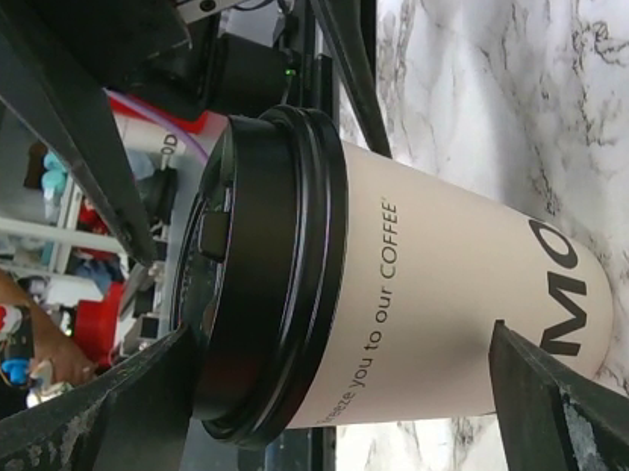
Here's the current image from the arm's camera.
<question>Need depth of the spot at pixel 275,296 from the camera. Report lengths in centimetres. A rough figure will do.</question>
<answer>12 cm, roughly.</answer>
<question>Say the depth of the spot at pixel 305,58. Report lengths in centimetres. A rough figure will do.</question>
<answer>Maybe 48 cm.</answer>
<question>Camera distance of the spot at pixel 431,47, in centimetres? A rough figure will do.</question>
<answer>31 cm.</answer>
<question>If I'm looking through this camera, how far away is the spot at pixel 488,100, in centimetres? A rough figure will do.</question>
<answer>26 cm.</answer>
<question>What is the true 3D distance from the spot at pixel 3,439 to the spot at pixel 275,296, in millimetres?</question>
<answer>Just about 55 mm.</answer>
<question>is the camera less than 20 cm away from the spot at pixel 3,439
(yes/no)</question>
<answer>Yes</answer>
